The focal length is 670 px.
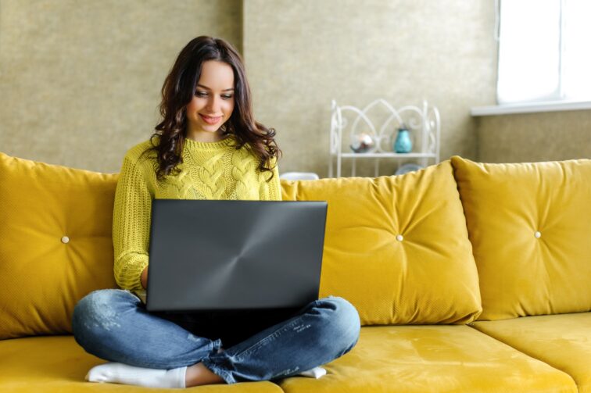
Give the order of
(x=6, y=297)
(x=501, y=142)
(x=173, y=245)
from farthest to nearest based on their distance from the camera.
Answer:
(x=501, y=142) > (x=6, y=297) > (x=173, y=245)

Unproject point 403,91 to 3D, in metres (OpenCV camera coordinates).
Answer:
(0.70, -0.68, 4.34)

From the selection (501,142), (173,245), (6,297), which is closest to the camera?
(173,245)

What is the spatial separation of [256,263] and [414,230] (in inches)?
25.0

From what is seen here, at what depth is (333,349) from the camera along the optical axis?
4.51ft

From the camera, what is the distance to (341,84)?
4278mm

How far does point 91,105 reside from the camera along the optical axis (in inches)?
171

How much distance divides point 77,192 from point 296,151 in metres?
2.69

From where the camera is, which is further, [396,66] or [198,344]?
[396,66]

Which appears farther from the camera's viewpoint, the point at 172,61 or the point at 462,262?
the point at 172,61

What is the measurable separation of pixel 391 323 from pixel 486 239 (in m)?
0.36

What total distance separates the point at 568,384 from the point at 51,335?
1.18 m

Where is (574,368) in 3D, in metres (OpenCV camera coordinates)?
(0.60, 0.37, 1.44)

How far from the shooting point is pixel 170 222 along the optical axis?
126 cm

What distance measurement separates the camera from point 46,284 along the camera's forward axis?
158 centimetres

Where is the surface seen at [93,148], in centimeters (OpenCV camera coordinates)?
(-132, -31, 435)

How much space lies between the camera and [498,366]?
4.65ft

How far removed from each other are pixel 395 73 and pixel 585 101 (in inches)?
51.0

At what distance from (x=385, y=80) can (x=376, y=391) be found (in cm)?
325

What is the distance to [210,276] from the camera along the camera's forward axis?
127 cm

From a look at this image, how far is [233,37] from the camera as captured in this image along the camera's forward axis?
4.44m

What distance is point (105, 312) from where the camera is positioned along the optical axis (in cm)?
135
